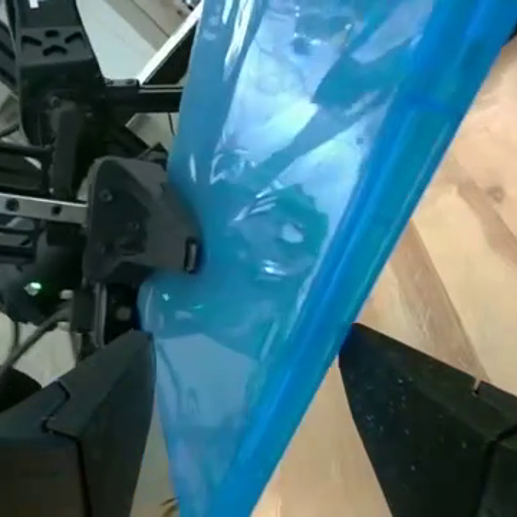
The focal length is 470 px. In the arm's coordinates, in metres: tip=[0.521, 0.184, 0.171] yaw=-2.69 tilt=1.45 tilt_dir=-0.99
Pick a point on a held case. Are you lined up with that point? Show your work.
Held case: pixel (318, 188)
Going straight down, the gripper lands: right of the picture
Offset right in the picture ≈ 0.034 m (as if seen from straight overhead; perspective puts the point's pixel left of the landing spot)
Offset up in the picture ≈ 0.006 m
Picture right, in the arm's axes = (cos(yaw), sin(yaw)) = (cos(-2.69), sin(-2.69)) = (-0.900, -0.436)
Picture up, in the arm's axes = (-sin(yaw), cos(yaw)) = (0.436, -0.900)
Move = offset right × picture right + offset up × picture up = 0.034 × (-0.900, -0.436) + 0.006 × (0.436, -0.900) = (-0.028, -0.020) m
Target = tip + move = (0.521, 0.184) + (-0.028, -0.020) = (0.493, 0.164) m
Distance to move = √((-0.028)² + (-0.020)²) = 0.034 m
Lined up (within 0.02 m)? 0.034 ≥ 0.02, so no
